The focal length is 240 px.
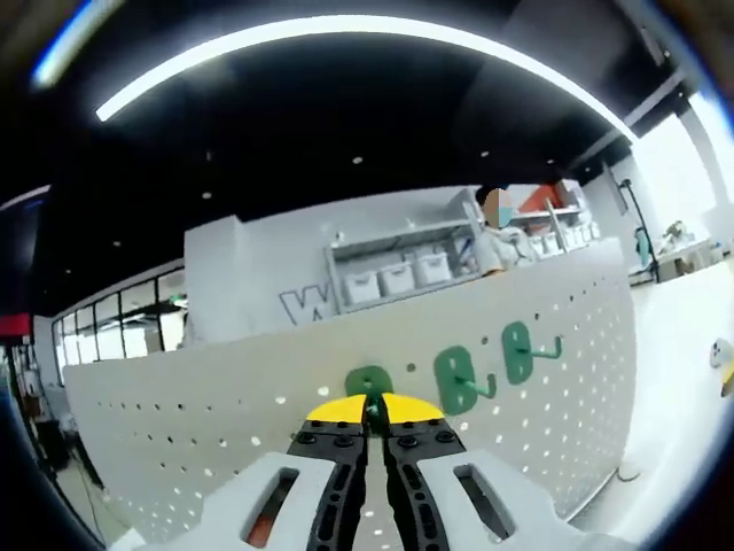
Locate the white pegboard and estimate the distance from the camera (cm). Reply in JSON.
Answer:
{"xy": [208, 402], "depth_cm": 11.3}

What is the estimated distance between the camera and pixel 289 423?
0.389 feet

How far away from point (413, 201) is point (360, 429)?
310.5 cm

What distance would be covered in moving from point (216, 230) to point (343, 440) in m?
2.99

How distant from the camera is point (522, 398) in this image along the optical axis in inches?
5.36

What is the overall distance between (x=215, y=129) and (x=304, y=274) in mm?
1779

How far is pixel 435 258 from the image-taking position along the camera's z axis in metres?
2.13

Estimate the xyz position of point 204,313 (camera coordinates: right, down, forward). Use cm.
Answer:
(-177.6, 35.5, 216.2)

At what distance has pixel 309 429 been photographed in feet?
0.23

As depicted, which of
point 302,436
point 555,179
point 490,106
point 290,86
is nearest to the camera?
point 302,436

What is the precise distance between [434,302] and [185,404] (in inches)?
6.95

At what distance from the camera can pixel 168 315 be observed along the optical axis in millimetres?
2633

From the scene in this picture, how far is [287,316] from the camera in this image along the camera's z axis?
2522 millimetres

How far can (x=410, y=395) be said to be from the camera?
130 mm

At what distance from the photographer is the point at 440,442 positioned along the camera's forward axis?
0.06m

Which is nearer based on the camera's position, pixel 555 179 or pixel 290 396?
pixel 290 396

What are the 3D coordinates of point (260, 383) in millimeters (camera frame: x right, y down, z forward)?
(-63, 59, 121)

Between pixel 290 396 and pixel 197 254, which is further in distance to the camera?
pixel 197 254
